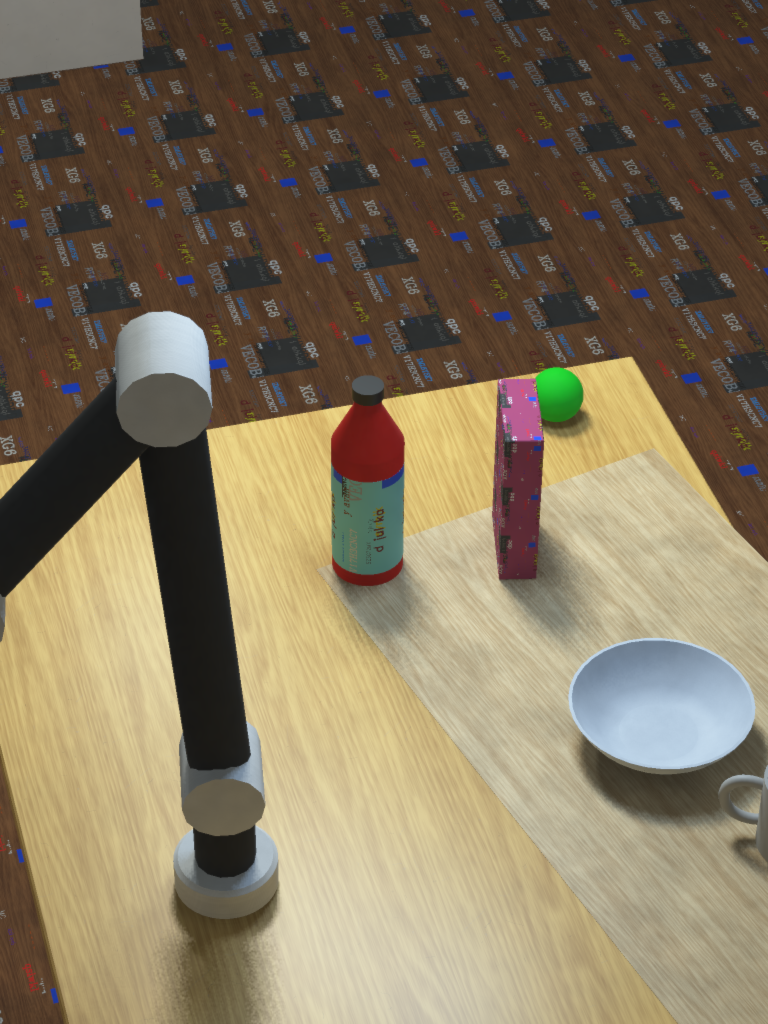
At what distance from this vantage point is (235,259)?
166.40 inches

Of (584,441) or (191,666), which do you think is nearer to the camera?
(191,666)

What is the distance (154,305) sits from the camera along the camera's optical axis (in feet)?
13.550

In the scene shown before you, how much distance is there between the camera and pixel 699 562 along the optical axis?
2.588m

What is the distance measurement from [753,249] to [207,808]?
2326 mm

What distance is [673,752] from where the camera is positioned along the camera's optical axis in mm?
2384

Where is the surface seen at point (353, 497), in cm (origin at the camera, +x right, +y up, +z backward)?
(-2.9, 1.4, -248.9)

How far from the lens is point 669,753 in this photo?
2.383 metres

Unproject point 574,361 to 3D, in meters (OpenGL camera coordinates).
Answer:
(0.291, 0.230, -4.026)

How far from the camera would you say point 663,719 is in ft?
7.928

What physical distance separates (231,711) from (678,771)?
443mm

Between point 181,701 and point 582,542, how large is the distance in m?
0.630

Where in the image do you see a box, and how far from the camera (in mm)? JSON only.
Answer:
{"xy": [517, 478], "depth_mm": 2484}

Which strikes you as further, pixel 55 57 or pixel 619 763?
pixel 55 57

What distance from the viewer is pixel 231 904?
222.1cm

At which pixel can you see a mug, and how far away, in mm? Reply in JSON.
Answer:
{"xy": [745, 815], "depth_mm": 2300}

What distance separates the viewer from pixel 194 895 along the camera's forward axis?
87.58 inches

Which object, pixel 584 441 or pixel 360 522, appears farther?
pixel 584 441

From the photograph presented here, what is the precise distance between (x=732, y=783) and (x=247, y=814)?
428 millimetres
